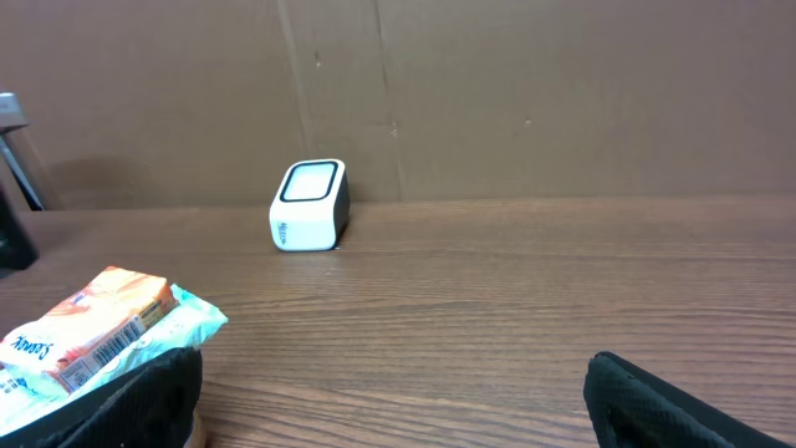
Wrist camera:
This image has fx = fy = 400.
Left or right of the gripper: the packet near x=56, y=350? Left.
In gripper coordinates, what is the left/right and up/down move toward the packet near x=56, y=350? 17.4 centimeters to the left; 7.4 centimeters down.
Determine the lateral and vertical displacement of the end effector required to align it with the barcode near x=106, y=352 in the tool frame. 15.3 centimeters to the left; 7.9 centimeters down.
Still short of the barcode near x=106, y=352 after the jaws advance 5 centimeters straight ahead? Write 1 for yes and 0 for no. 1
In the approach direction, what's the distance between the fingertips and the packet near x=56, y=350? About 8.7 centimeters.
